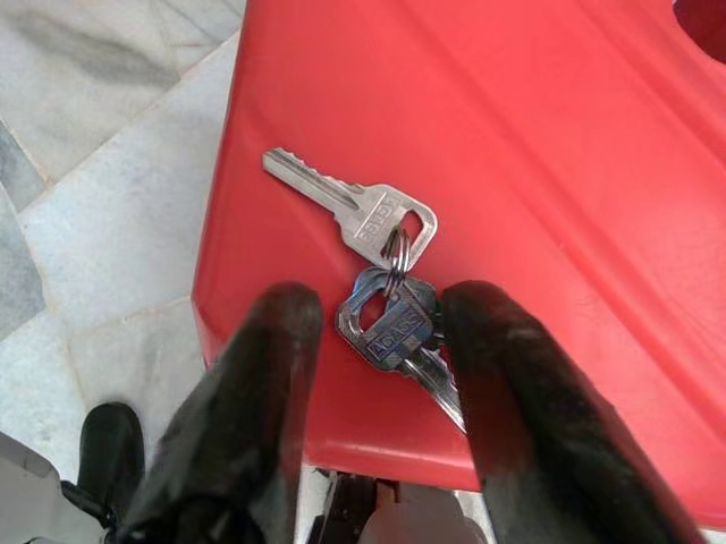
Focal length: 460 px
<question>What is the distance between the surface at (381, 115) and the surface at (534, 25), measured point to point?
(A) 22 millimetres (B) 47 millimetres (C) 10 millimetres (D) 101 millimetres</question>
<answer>(B)</answer>
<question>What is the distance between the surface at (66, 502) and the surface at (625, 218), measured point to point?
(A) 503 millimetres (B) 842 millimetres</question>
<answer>(A)</answer>
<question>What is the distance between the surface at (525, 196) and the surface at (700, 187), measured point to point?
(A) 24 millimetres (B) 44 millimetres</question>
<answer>(B)</answer>
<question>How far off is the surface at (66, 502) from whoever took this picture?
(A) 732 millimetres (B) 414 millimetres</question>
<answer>(B)</answer>
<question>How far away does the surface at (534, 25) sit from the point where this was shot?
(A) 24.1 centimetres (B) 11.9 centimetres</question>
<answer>(B)</answer>
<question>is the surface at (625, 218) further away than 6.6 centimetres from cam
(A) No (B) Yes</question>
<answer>(B)</answer>
